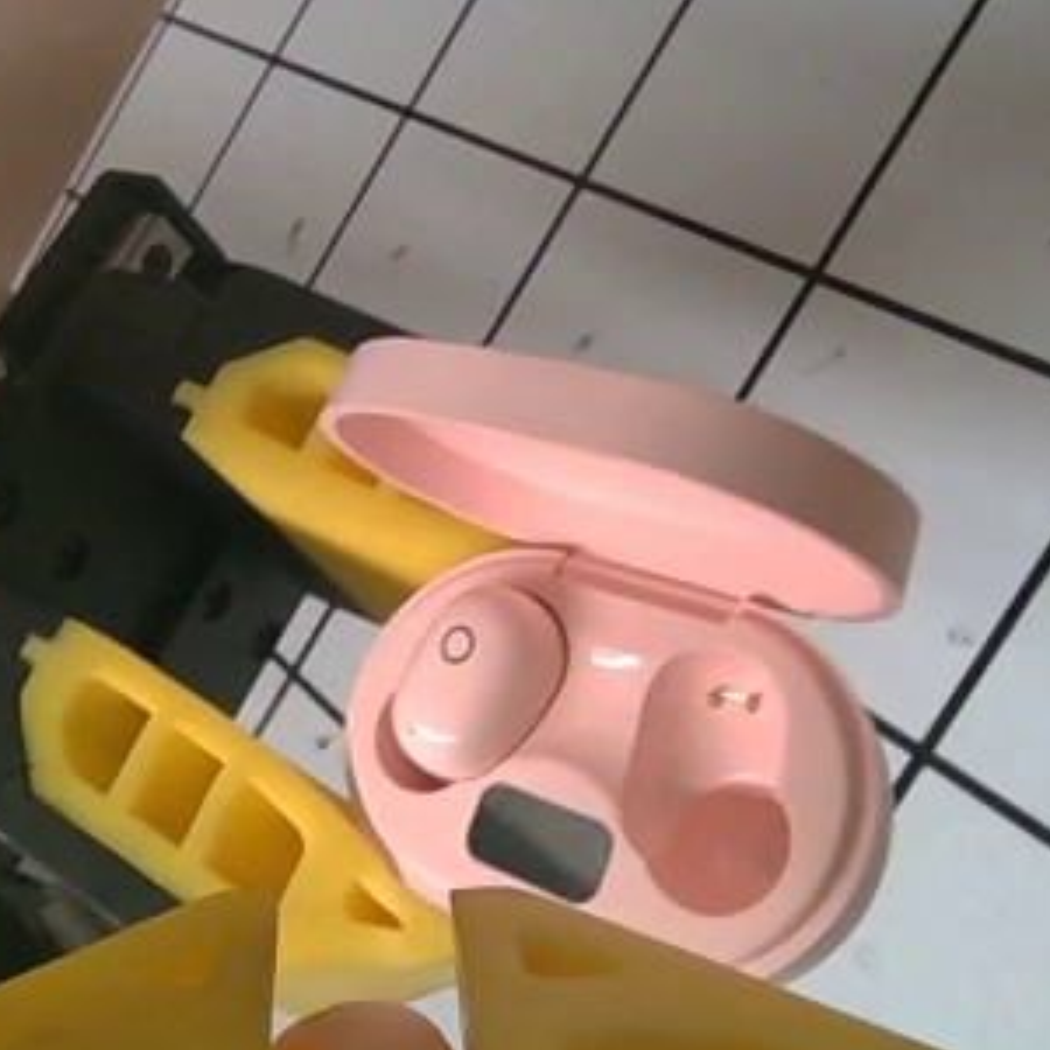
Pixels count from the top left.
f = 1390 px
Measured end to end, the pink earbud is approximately 2.2 cm.
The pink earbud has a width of 1.4 cm.
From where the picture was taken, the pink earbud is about 14.5 cm away.
